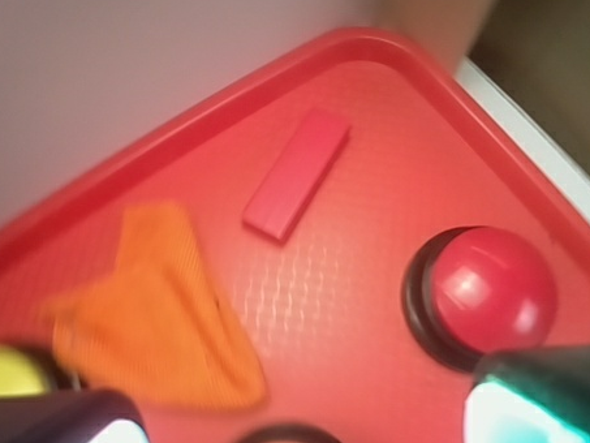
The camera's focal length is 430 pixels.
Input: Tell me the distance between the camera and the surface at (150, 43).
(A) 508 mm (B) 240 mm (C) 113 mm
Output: B
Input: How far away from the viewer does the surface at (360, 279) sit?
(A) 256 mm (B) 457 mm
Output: A
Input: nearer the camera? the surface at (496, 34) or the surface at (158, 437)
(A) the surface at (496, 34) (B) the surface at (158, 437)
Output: B
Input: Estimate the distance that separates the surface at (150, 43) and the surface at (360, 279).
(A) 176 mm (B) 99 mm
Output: A
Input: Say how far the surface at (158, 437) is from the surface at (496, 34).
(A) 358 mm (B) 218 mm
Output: A
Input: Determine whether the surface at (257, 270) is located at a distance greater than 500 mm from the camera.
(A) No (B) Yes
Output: A
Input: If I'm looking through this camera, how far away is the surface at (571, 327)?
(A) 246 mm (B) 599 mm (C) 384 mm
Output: A
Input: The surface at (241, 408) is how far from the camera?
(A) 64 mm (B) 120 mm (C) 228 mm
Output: C
